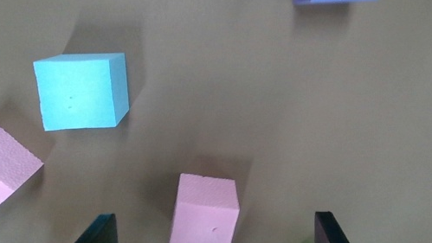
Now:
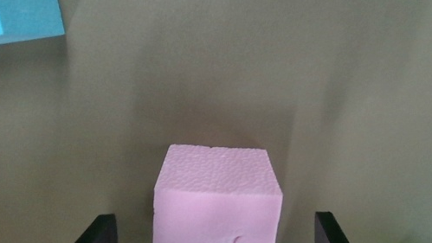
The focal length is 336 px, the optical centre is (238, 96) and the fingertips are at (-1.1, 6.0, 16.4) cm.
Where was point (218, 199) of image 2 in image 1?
[207, 209]
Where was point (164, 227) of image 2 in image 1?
[178, 221]
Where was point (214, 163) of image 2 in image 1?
[205, 188]
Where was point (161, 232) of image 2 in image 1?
[176, 223]
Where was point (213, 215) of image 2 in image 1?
[203, 217]
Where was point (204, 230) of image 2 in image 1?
[198, 223]
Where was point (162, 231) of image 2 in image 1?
[177, 222]
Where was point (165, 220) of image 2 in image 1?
[179, 217]
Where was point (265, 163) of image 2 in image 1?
[233, 189]
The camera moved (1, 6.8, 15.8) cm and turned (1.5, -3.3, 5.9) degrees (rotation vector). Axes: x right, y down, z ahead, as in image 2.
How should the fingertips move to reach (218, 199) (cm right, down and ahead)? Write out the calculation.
In image 1: (207, 209)
Lens distortion: small
With the camera's turn undone = (207, 209) rotated by (-1.5, 3.3, -5.9) degrees = (238, 220)
Shift in y = 220 - 199 = 21 px
Pixels from centre = 220 - 96 = 124 px
Depth = (focal length * move down - pixels from centre * move ahead) / shift = (336 * 6.8 - 124 * 15.8) / 21 = (2284.8 - 1959.2) / 21 = 325.6 / 21 = 15.5 cm
Right of the camera = (x - centre x) * depth / focal length = (218 - 238) * 15.5 / 336 = -0.9 cm
Down from the camera = (y - centre y) * depth / focal length = (199 - 96) * 15.5 / 336 = 4.8 cm
From the fingertips = (right, down, depth) - fingertips = (-0.9, 4.8, 15.5) - (-1.1, 6.0, 16.4) = (0.2, -1.2, -0.9) cm
Is that point where the fingertips would close? maybe
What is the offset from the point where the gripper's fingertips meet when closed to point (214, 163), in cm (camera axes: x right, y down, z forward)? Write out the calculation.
In image 1: (205, 188)
Lens distortion: small
With the camera's turn undone = (205, 188) rotated by (-1.5, 3.3, -5.9) degrees = (234, 199)
Shift in y = 199 - 163 = 36 px
Pixels from centre = 199 - 96 = 103 px
Depth = (focal length * move down - pixels from centre * move ahead) / shift = (336 * 6.8 - 103 * 15.8) / 36 = (2284.8 - 1627.4) / 36 = 657.4 / 36 = 18.3 cm
Right of the camera = (x - centre x) * depth / focal length = (214 - 238) * 18.3 / 336 = -1.3 cm
Down from the camera = (y - centre y) * depth / focal length = (163 - 96) * 18.3 / 336 = 3.6 cm
From the fingertips = (right, down, depth) - fingertips = (-1.3, 3.6, 18.3) - (-1.1, 6.0, 16.4) = (-0.2, -2.4, 1.9) cm
Is that point where the fingertips would close? no
